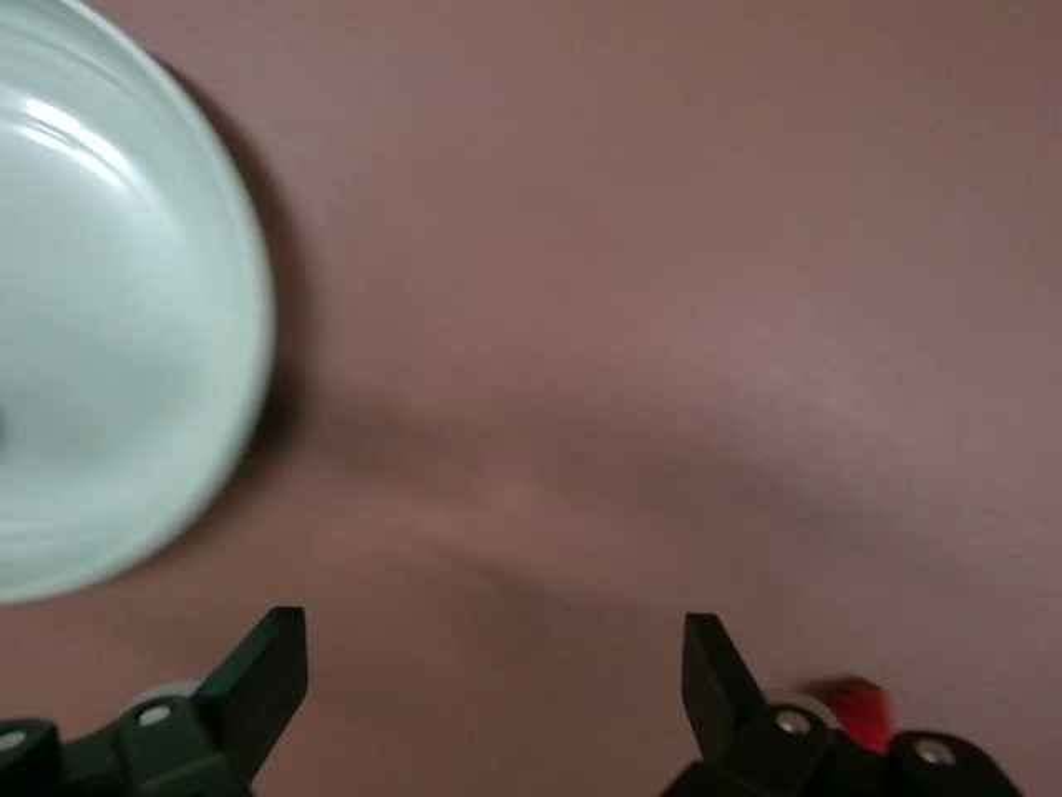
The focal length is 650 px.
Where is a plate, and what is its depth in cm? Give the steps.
Position in the image: (138, 299)
Edge pixels: (136, 47), (136, 562)
Size in the image = 562 - 47 = 515 px
Actual size ~ 15.8 cm
Depth = focal length * actual size / size in the image = 650 * 15.8 / 515 = 19.9 cm
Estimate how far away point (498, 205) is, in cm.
22.7
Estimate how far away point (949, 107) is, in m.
0.234
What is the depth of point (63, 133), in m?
0.207
